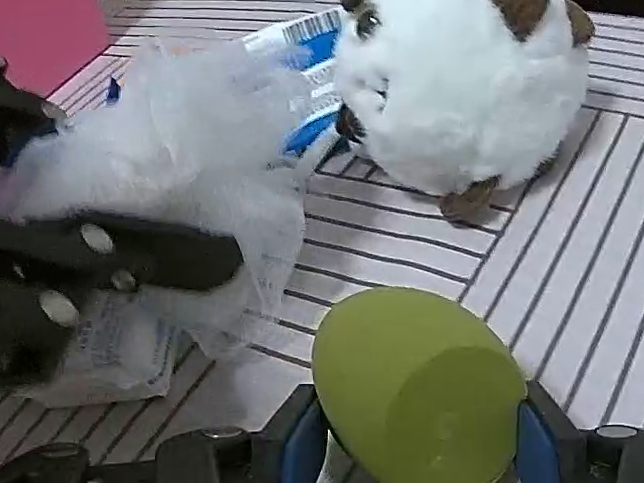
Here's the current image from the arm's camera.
Which is shorter in length in real life, the green egg-shaped sponge near (418, 388) or the white plush near (463, 99)?
=> The green egg-shaped sponge
To move the white plush near (463, 99) onto the spot where the green egg-shaped sponge near (418, 388) is, which way and how far in camera left/right, up/down and forward/back? Give it in inches.
=> 0.5 inches left, 2.5 inches down, 2.3 inches back
